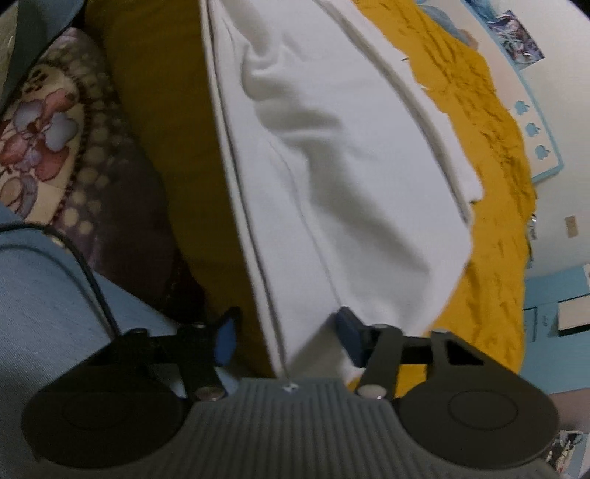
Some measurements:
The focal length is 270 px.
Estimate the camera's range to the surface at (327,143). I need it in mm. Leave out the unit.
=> 171
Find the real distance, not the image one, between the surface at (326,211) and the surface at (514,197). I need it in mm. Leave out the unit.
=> 1549
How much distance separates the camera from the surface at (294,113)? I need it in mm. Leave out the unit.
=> 165
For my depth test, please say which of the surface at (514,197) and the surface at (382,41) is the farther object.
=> surface at (514,197)
